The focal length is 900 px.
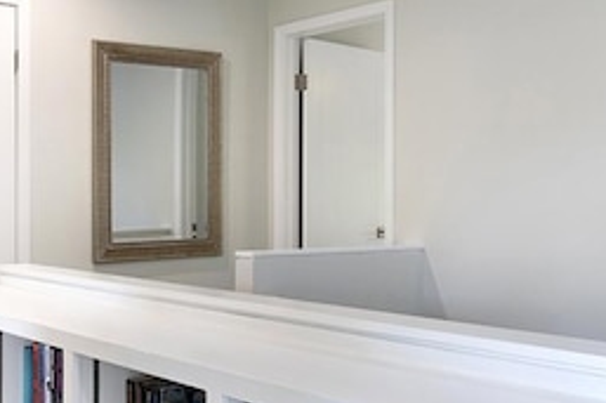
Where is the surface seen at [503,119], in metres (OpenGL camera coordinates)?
(0.82, 0.34, -3.80)

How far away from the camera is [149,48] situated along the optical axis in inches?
173

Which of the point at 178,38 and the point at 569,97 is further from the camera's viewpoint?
the point at 178,38

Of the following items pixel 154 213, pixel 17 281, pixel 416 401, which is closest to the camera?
pixel 416 401

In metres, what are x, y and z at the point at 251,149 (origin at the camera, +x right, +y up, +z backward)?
(-0.29, 0.28, -4.86)

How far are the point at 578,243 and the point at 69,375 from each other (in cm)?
232

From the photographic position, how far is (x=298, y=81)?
4857mm

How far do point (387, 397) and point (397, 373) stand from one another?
164mm

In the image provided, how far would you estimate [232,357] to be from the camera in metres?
1.57

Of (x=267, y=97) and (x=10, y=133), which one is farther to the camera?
(x=267, y=97)

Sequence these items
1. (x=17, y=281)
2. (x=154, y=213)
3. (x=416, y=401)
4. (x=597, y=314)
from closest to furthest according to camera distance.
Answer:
(x=416, y=401)
(x=17, y=281)
(x=597, y=314)
(x=154, y=213)

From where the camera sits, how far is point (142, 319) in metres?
1.99

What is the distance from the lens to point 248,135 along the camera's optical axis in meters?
4.84

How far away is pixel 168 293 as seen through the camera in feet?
6.96

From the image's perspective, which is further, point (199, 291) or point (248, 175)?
point (248, 175)

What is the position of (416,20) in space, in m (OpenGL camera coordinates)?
(0.50, 0.82, -4.15)

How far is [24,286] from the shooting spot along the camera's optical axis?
2640mm

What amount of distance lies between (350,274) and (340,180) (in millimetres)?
1328

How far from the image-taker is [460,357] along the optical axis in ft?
4.71

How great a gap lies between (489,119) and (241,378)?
8.74 ft

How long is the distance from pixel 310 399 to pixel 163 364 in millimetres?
374

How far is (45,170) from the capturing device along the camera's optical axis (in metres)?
3.97

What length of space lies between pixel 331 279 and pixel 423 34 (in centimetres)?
126
